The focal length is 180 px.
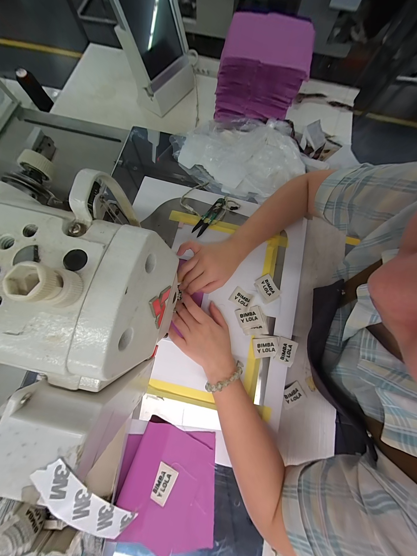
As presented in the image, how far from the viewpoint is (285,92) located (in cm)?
37.4

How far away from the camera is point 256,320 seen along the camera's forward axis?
1.113 feet

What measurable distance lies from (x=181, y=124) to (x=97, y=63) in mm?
287

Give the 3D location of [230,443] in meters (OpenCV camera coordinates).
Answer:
(0.033, 0.250, 0.265)

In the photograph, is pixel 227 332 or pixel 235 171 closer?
pixel 227 332

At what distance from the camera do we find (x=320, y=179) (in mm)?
340

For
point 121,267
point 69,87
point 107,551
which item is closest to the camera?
point 121,267

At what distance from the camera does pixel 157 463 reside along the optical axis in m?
0.29

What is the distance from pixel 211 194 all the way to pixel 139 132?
24.1 cm

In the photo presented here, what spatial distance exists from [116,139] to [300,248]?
0.53 metres

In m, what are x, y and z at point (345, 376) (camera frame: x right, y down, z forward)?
(0.188, 0.135, 0.240)

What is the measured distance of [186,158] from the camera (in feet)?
1.36

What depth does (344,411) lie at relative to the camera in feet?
0.76

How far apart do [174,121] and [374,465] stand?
0.75m

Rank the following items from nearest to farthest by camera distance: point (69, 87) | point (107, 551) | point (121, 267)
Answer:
1. point (121, 267)
2. point (107, 551)
3. point (69, 87)

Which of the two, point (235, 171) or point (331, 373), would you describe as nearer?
point (331, 373)

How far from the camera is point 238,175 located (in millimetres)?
395

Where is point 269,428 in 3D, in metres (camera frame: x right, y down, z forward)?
(0.103, 0.255, 0.298)

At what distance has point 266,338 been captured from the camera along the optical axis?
0.34 m

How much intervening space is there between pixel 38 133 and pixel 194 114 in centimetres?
36.0

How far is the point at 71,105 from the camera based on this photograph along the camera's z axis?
48.1cm

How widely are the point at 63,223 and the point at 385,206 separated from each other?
34.1 centimetres

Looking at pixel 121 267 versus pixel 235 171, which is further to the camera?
pixel 235 171
